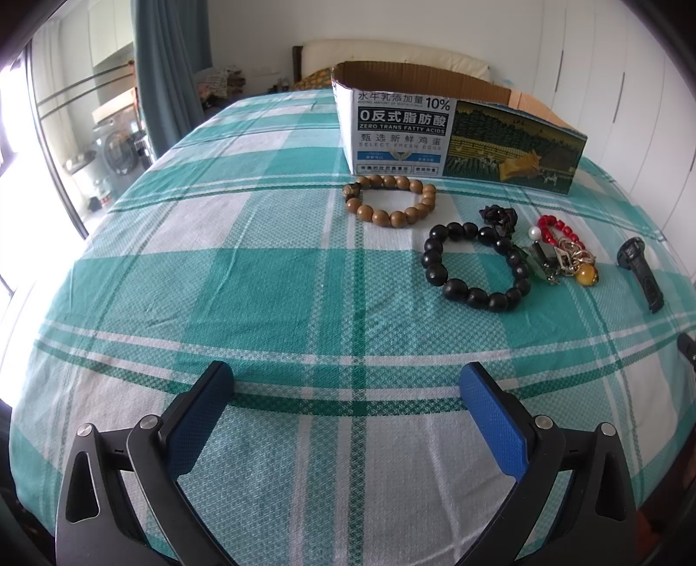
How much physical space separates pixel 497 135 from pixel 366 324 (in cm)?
21.1

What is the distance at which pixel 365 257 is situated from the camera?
0.155 m

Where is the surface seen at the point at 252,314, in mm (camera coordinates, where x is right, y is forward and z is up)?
(-47, 131, -13)

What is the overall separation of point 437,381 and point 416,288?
0.053 metres

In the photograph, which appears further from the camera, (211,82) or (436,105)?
(211,82)

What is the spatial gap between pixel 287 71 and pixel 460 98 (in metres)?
2.289

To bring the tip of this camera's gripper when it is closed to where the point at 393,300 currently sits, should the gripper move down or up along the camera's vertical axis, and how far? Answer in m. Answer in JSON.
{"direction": "up", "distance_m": 0.029}

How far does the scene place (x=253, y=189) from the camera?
0.697 feet

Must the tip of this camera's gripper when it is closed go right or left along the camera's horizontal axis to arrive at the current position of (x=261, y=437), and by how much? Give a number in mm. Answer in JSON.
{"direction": "left", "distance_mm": 34}

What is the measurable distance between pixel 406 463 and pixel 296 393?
0.177 feet

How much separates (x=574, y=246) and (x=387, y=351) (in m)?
0.192

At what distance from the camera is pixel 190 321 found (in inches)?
5.01

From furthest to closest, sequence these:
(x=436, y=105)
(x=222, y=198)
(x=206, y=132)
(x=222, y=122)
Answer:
(x=222, y=122), (x=206, y=132), (x=222, y=198), (x=436, y=105)

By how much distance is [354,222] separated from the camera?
180 millimetres

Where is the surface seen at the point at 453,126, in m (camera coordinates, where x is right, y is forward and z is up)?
(0.091, 0.184, 0.137)

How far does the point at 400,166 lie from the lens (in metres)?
0.219

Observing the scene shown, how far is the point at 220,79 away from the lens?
4.868ft

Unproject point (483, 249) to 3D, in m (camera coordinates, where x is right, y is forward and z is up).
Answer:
(0.094, 0.165, 0.027)

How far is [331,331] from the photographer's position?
12.6cm

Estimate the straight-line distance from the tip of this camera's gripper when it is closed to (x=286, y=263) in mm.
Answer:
64

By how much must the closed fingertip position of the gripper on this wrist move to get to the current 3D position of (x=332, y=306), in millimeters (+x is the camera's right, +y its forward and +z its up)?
(-6, 4, 26)

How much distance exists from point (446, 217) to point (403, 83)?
267 mm

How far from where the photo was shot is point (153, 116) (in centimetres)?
103.8

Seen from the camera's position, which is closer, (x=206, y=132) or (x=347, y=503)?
(x=347, y=503)

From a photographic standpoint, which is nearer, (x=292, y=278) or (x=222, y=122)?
(x=292, y=278)

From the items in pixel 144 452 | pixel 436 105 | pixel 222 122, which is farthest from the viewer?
pixel 222 122

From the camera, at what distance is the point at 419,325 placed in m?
0.126
